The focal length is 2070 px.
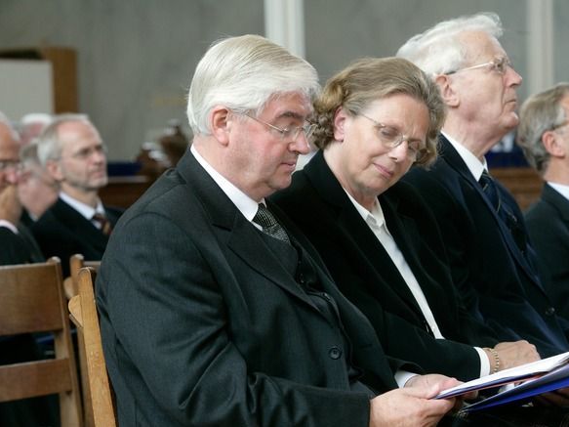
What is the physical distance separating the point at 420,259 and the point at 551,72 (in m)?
12.7

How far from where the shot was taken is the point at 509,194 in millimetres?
7704

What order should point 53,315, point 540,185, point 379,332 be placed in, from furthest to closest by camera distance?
point 540,185, point 53,315, point 379,332

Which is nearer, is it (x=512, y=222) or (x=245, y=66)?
(x=245, y=66)

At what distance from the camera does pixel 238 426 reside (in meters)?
4.13

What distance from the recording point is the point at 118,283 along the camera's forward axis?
4220 millimetres

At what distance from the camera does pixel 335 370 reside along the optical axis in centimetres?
451

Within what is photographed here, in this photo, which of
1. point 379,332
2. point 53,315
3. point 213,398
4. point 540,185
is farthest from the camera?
point 540,185

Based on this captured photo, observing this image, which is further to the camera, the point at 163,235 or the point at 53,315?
the point at 53,315

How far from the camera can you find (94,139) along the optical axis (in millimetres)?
11403

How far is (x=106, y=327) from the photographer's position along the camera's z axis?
451cm

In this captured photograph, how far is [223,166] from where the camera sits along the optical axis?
183 inches

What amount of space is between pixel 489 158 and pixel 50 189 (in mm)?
4541

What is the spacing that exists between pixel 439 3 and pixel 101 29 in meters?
4.51

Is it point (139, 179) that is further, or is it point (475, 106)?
point (139, 179)

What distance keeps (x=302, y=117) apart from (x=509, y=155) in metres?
11.5

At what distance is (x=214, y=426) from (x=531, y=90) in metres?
15.0

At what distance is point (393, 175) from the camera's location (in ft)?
18.7

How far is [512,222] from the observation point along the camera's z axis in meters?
7.32

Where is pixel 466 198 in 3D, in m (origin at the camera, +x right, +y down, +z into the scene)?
(0.60, -0.05, 6.82)

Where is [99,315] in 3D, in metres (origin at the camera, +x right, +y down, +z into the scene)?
(-0.42, 0.23, 4.67)

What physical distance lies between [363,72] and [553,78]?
1458cm

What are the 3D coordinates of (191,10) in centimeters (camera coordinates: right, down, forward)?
(-106, -232, 2363)
